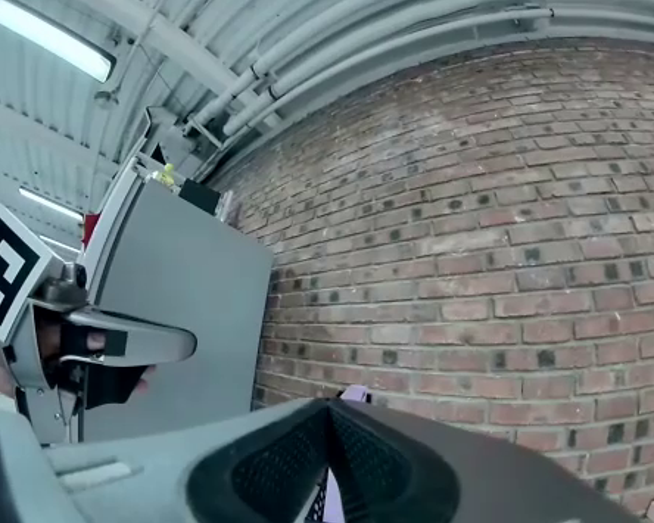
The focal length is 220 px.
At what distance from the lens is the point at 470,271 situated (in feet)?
1.641

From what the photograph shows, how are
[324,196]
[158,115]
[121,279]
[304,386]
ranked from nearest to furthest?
[121,279] → [304,386] → [324,196] → [158,115]

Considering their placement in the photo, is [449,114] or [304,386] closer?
[304,386]

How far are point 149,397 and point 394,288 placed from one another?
697 millimetres

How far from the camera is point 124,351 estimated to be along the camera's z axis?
11.8 centimetres

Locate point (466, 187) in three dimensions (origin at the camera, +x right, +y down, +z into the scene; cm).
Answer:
(40.8, -22.5, 58.8)

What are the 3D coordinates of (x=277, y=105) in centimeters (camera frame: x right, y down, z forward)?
(-30.7, -99.5, 126.1)

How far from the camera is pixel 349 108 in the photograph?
1.123m

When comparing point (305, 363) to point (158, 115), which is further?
point (158, 115)

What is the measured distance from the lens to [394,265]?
625mm

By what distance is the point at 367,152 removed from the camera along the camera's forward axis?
2.902ft

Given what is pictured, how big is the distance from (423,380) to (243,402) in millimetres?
554

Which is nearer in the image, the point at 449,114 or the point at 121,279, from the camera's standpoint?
the point at 121,279

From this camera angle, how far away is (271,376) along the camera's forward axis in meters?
0.712

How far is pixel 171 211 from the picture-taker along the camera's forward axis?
0.532 metres

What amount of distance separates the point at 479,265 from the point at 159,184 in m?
0.858

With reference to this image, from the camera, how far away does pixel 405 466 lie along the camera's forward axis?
0.166ft

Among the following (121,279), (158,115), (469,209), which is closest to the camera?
(121,279)

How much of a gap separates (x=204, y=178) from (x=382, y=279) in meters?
2.098

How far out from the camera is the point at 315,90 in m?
1.441

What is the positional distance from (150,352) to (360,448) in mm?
165

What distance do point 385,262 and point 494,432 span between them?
20.20 inches

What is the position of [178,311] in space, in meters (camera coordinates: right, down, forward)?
(-0.390, 0.124, 0.510)
